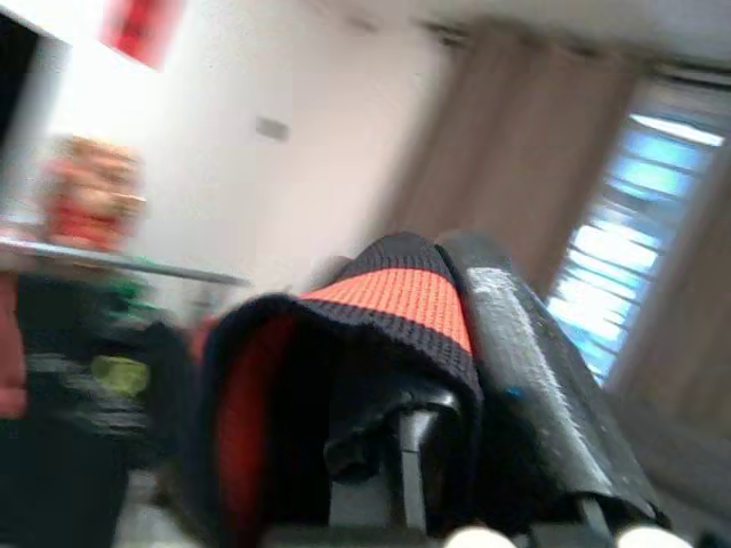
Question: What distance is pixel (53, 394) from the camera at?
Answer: Approximately 88.2 centimetres.

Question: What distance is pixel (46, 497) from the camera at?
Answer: Approximately 92.0 centimetres.

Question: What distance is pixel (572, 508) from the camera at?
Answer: Approximately 7.3 centimetres.

